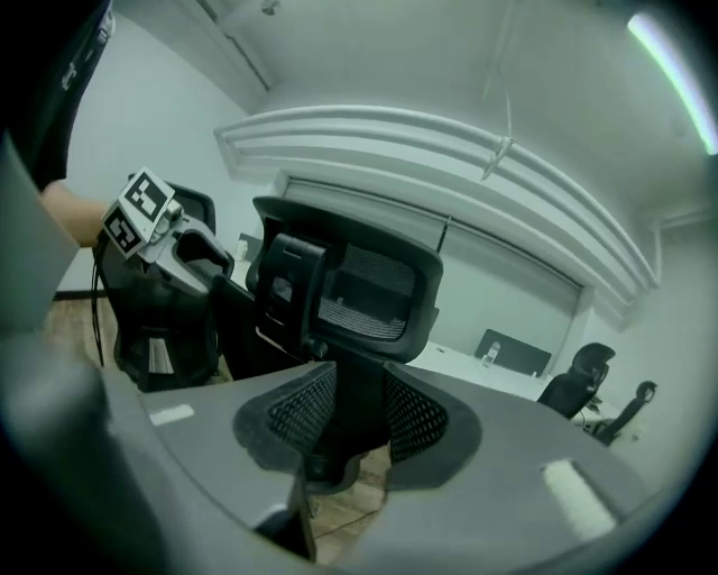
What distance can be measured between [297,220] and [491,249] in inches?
63.02

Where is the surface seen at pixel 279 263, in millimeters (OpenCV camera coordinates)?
(-79, -21, 160)

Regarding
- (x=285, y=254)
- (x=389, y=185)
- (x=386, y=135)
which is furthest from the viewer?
(x=389, y=185)

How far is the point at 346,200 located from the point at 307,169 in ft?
1.585

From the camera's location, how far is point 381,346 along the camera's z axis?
21.3 cm

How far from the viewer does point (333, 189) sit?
59.82 inches

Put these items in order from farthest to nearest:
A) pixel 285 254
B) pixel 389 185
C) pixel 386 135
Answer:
pixel 389 185
pixel 386 135
pixel 285 254

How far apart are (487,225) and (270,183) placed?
6.704 feet

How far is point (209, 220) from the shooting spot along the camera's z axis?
1.281 feet

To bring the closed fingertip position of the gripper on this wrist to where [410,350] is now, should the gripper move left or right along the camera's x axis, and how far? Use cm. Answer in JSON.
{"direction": "right", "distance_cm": 7.7}

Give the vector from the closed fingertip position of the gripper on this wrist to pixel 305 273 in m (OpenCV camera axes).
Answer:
(-0.044, -0.063, 0.049)

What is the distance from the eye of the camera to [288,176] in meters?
1.602

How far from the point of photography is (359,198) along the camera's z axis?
1485mm

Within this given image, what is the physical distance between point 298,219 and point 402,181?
52.20 inches

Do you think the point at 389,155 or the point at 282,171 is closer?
the point at 389,155

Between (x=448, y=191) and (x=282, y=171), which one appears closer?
(x=448, y=191)

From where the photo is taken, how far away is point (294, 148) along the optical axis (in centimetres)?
131.7

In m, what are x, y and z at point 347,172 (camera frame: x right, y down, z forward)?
(-0.104, -0.967, 1.307)

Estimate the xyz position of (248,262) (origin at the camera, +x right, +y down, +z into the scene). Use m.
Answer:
(-0.992, -0.199, 1.356)

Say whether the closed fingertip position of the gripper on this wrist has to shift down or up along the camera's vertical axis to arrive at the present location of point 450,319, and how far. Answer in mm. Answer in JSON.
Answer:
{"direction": "down", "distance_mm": 244}

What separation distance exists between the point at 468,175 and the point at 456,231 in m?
0.467

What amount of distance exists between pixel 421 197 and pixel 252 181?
1768 mm

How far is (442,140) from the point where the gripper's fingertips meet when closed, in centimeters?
126.9

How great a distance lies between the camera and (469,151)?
2.483 feet

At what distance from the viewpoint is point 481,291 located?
1.249 m

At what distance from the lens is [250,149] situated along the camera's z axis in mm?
1454

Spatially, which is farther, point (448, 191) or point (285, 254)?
point (448, 191)
